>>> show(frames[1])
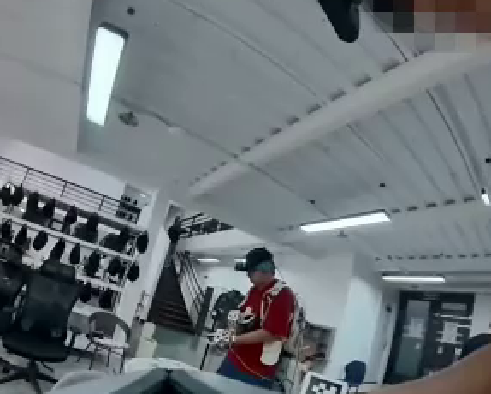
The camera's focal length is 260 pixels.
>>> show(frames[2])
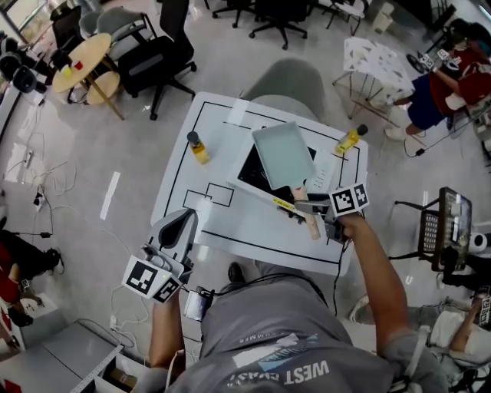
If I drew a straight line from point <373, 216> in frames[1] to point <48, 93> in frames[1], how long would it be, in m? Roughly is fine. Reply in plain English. The real-world distance between point <373, 216> in frames[1] and point <48, 93> in frames[1] is approximately 3.9 m.
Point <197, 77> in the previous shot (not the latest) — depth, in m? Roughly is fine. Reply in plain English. Seen from the camera, point <197, 77> in the previous shot (not the latest) lies at a depth of 2.2 m.
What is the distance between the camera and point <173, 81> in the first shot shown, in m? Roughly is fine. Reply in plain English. The camera sees point <173, 81> in the first shot shown at a depth of 2.3 m.
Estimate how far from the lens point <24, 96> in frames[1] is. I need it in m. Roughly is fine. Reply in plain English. Point <24, 96> in frames[1] has a depth from the camera of 2.4 m.
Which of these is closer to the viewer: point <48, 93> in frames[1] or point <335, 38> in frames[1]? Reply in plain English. Of point <48, 93> in frames[1] and point <335, 38> in frames[1], the shallower in depth is point <335, 38> in frames[1].
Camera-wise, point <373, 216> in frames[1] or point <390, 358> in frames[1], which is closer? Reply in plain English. Comparing point <373, 216> in frames[1] and point <390, 358> in frames[1], the smaller distance from the camera belongs to point <373, 216> in frames[1].
